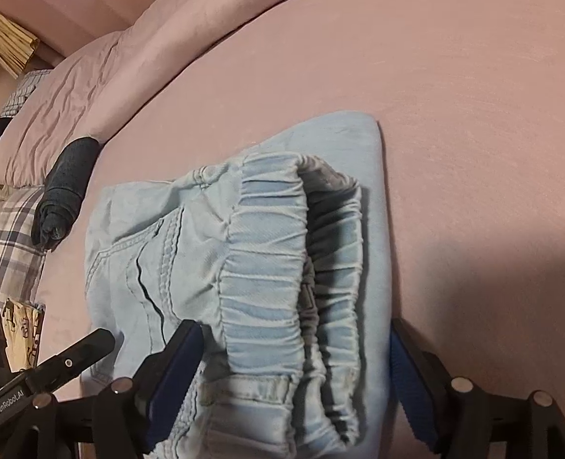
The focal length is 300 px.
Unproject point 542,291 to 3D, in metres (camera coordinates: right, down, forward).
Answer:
(0.097, 0.021, 0.081)

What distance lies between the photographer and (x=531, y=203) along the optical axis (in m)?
0.09

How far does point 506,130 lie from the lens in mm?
108

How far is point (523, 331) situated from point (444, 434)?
58 millimetres

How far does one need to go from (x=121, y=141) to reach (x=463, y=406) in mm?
625

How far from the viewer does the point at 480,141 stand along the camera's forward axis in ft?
0.38

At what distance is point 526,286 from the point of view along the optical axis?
86mm

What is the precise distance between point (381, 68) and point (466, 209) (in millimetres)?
117

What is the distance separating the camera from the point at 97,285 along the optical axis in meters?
0.19

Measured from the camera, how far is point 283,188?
4.11 inches

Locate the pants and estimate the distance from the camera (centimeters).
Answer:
(242, 279), 10.2 centimeters

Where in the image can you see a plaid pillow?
[6,240]

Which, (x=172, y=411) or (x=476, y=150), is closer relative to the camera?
(x=172, y=411)

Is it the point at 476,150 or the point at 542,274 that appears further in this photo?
the point at 476,150

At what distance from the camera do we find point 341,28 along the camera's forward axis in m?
0.23

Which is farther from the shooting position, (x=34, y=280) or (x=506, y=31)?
(x=34, y=280)

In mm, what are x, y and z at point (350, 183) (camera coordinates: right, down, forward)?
(28, -20, 125)

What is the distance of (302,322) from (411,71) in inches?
6.26

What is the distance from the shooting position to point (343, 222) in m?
0.12
